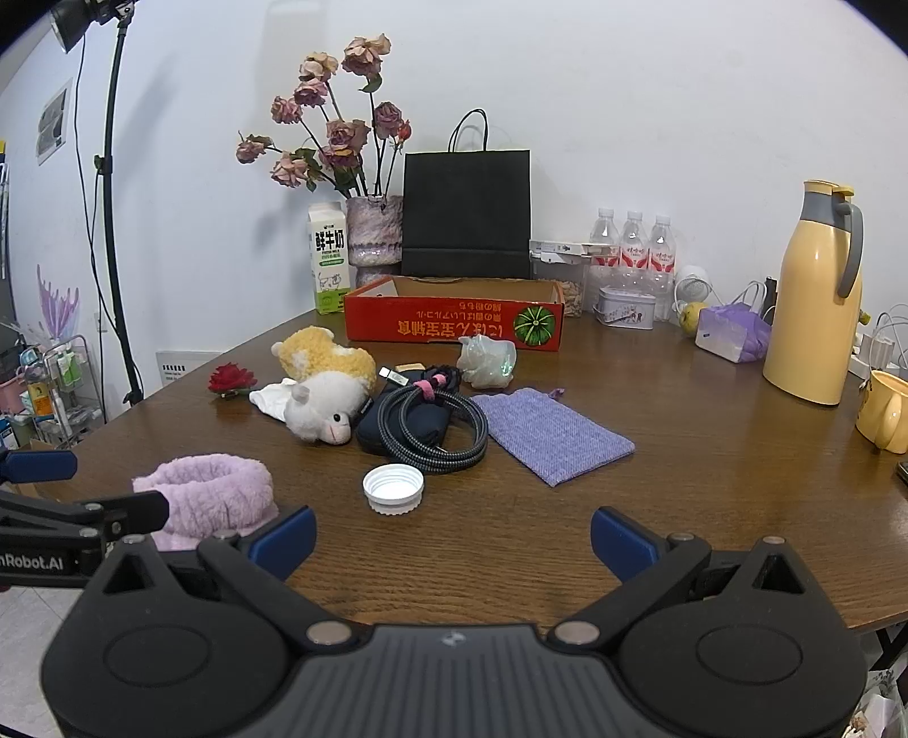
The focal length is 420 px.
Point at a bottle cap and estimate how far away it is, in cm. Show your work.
Location: (392, 487)
Endpoints: (363, 489), (423, 489)
Apparent size = 423 - 363 = 60 px
Real size: about 4.0 cm
Depth = focal length * real size / apparent size = 420 * 4.0 / 60 = 28.0 cm
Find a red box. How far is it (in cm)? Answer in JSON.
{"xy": [395, 308], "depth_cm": 60.8}
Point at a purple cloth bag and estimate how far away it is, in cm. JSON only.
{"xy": [540, 431], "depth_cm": 37.0}
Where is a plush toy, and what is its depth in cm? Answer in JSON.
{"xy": [310, 352], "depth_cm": 39.0}
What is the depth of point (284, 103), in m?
0.626
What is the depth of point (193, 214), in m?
0.971
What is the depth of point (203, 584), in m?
0.073
